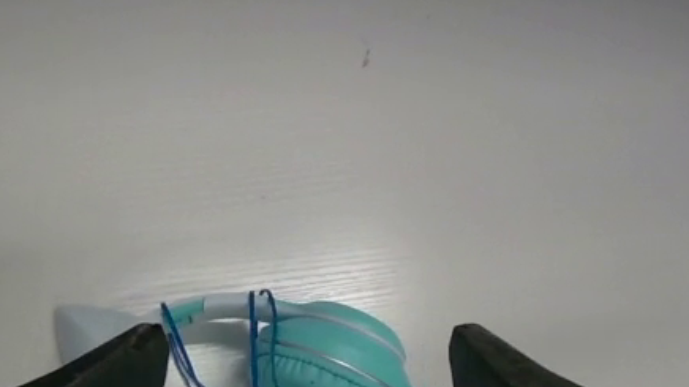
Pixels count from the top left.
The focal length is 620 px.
How much left-right adjustment before the fingers are lined up with the pointed white ear near (84, 329)? Answer in metres. Round it. Reply in plain English.
Probably 0.13 m to the left.
Depth to the pointed white ear near (84, 329), please. Answer in metres. Round it. Reply in plain English.
0.34 m from the camera.
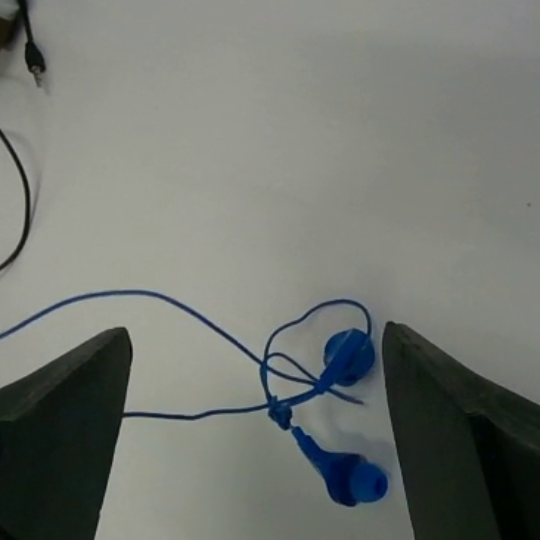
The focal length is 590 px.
How much left-right adjustment before the fingers are lined up with the blue plug near (356, 481)? Answer in metres. Round it. Reply in plain English.
Probably 0.03 m to the right.
Depth to the blue plug near (356, 481), please. Answer in metres. Round it. Reply in plain English.
0.18 m from the camera.
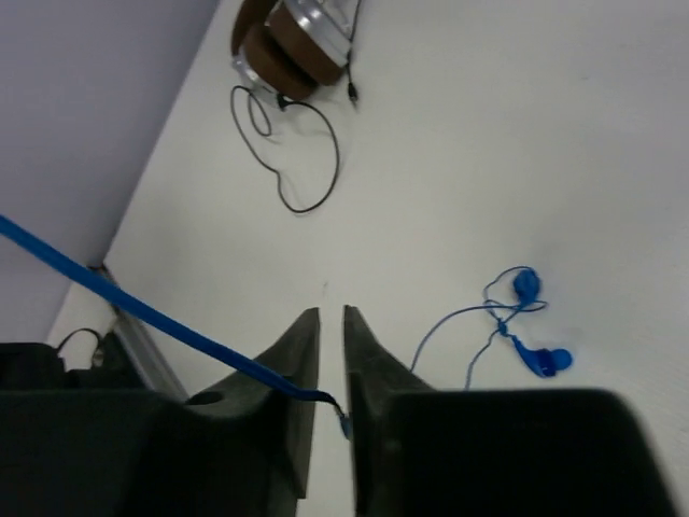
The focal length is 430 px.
How much left-right adjustment before the fingers are lined up with the brown-banded headphones near (291, 49)? Answer in metres. Round it. Reply in plain English.
Probably 0.04 m to the left.
Depth to the brown-banded headphones near (291, 49), please. Answer in metres. Round it. Reply in plain English.
0.36 m from the camera.
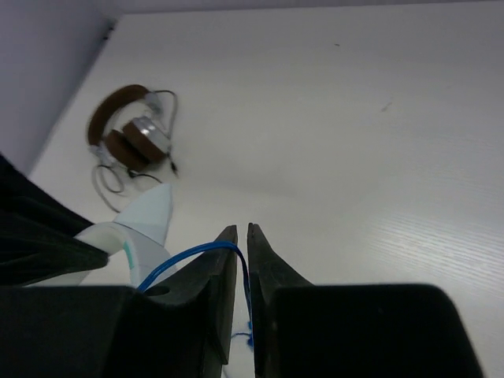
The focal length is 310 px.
How much left-right adjustment before the fingers are lined up with the headphones near (142, 145)? Answer in metres. Round it. Reply in plain English.
Probably 0.16 m to the left.
Depth to the headphones near (142, 145), please. Answer in metres. Round it. Reply in plain English.
0.48 m from the camera.
